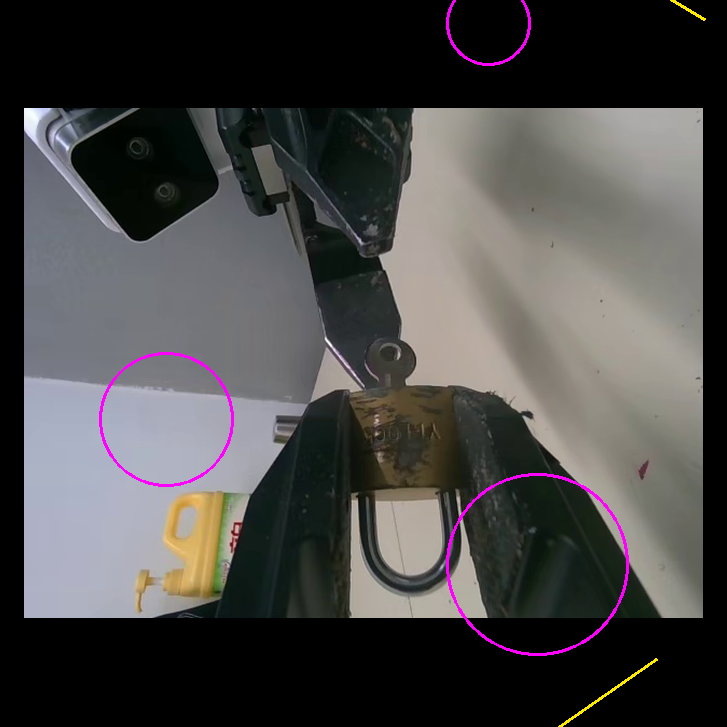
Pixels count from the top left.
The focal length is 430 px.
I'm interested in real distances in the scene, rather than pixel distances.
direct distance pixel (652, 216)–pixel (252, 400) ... 29.6 inches
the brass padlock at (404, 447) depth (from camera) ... 3.4 inches
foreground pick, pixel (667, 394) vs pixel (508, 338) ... pixel (667, 394)
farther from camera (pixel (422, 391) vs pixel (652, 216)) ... pixel (652, 216)
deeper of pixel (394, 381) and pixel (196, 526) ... pixel (196, 526)
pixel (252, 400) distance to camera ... 31.9 inches
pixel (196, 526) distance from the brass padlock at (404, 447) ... 20.7 inches
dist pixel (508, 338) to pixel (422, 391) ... 5.3 inches
